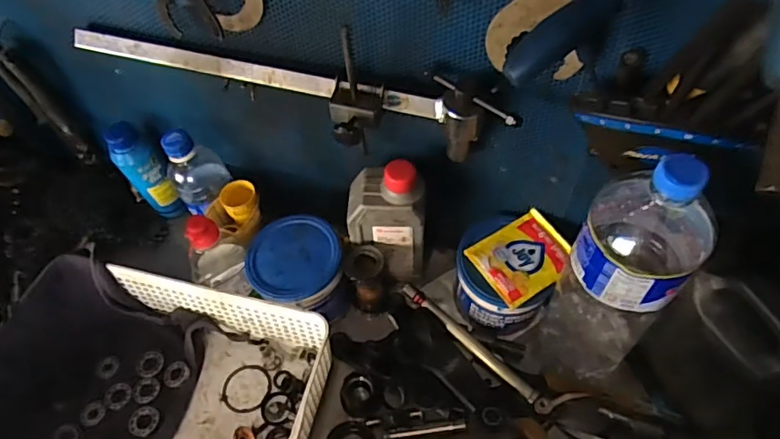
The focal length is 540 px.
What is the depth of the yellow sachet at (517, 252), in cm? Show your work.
Opposite edges: (486, 282), (560, 235)
Physical size across the view ≈ 9.2 cm
Size in the image = √((560 − 486)² + (282 − 235)²) = 88 px
Depth = focal length × physical size / size in the image = 540 × 9.2 / 88 = 56.5 cm
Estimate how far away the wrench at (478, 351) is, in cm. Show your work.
Opposite edges: (402, 285), (538, 400)
Physical size across the view ≈ 19.1 cm
Size in the image = √((538 − 402)² + (400 − 285)²) = 178 px
Depth = focal length × physical size / size in the image = 540 × 19.1 / 178 = 57.9 cm
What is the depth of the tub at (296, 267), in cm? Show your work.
Opposite edges: (299, 214), (299, 308)
Physical size across the view ≈ 10.6 cm
Size in the image = 308 − 214 = 94 px
Depth = focal length × physical size / size in the image = 540 × 10.6 / 94 = 60.9 cm
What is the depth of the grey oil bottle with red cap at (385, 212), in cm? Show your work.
Opposite edges: (398, 159), (398, 280)
Physical size across the view ≈ 13.2 cm
Size in the image = 280 − 159 = 121 px
Depth = focal length × physical size / size in the image = 540 × 13.2 / 121 = 58.9 cm
